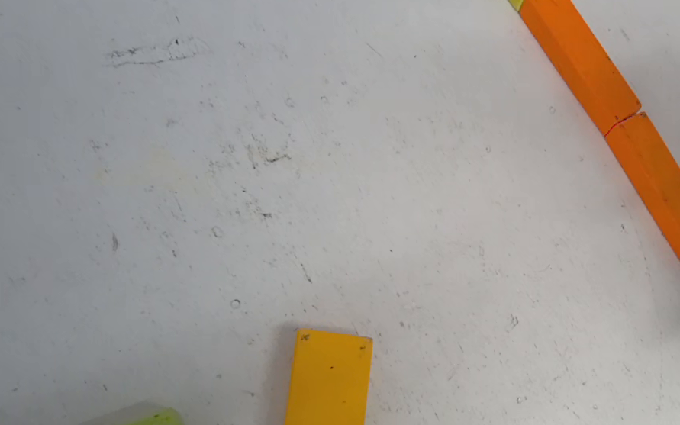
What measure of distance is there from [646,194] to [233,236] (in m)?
0.225

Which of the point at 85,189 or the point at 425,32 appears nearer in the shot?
the point at 85,189

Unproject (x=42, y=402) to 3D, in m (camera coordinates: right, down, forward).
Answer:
(-0.097, 0.063, 0.208)

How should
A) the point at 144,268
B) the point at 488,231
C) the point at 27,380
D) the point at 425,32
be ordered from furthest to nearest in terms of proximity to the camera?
1. the point at 425,32
2. the point at 488,231
3. the point at 144,268
4. the point at 27,380

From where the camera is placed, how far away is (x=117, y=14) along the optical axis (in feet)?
0.911

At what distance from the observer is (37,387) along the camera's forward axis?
21.0cm

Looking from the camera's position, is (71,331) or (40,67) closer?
(71,331)

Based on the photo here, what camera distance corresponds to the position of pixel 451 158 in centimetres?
27.3

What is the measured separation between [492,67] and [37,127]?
212mm

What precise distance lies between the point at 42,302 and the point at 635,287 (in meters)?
0.267

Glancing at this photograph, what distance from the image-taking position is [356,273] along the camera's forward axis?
0.791 ft

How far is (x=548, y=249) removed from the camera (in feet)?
0.847

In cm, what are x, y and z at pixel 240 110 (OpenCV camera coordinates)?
(-4.0, -4.1, 26.8)

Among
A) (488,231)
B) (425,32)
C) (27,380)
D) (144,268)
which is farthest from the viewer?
(425,32)

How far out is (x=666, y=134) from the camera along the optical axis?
1.007 ft

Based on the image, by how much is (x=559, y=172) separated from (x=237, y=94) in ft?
0.552

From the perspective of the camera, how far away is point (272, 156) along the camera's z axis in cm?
26.0

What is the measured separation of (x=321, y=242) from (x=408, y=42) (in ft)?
0.405

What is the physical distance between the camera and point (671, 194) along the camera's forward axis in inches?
10.59

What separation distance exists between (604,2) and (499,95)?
129mm

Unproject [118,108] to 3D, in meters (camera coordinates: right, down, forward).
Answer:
(-0.083, -0.036, 0.259)

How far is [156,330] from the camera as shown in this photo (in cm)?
22.2

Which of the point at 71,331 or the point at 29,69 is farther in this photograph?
the point at 29,69
